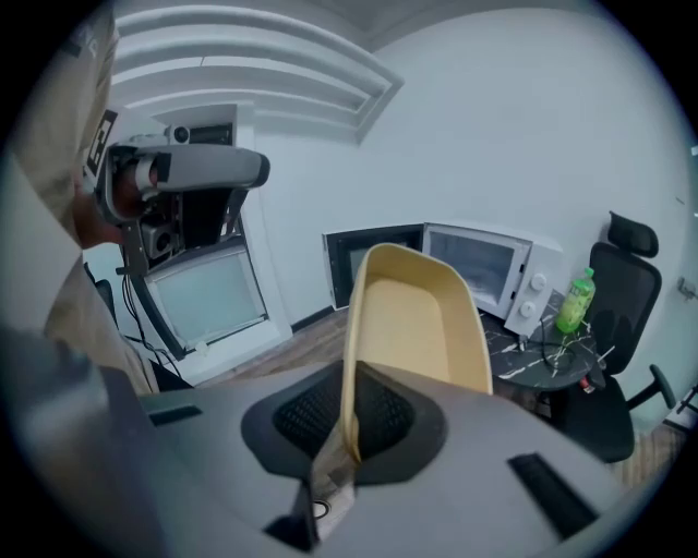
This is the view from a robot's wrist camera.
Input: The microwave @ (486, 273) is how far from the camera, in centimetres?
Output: I'd estimate 56.0 centimetres.
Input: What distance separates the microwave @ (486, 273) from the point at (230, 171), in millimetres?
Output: Roughly 801 millimetres in a straight line.
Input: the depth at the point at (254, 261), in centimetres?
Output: I'd estimate 106.0 centimetres.
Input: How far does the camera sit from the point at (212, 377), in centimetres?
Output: Roughly 97.0 centimetres.
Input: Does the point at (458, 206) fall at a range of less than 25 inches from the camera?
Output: no
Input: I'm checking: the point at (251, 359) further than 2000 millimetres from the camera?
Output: no
